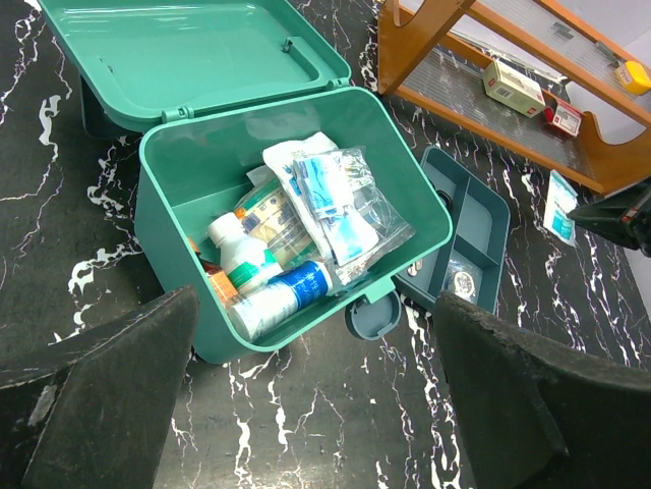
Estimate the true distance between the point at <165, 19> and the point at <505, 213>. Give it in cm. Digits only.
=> 47.2
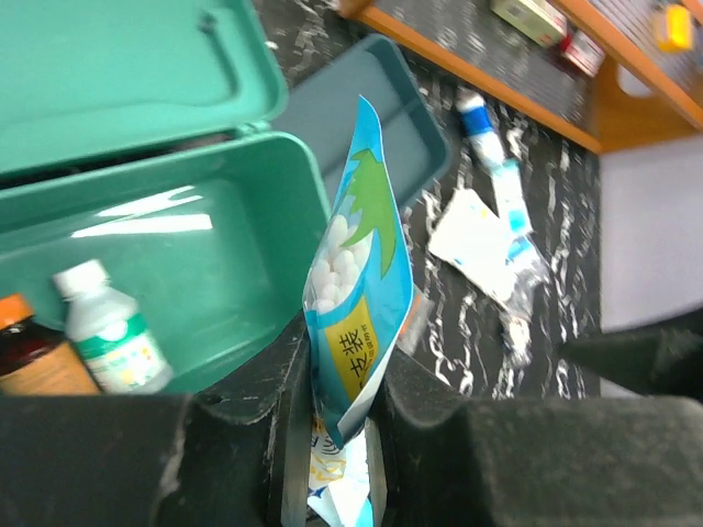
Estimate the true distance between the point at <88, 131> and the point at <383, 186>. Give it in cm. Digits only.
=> 18.9
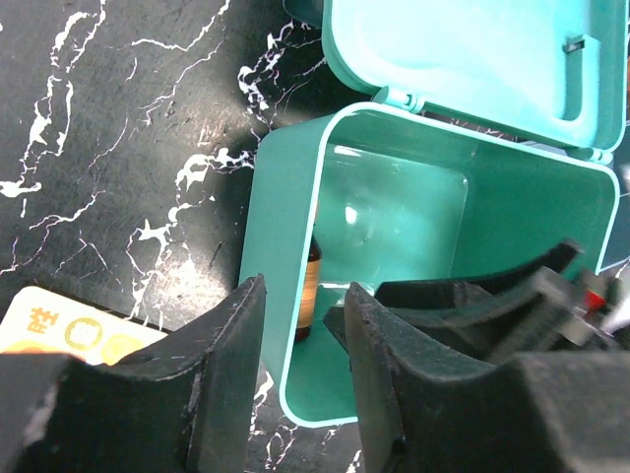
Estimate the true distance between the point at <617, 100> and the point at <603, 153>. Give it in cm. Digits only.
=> 4.7
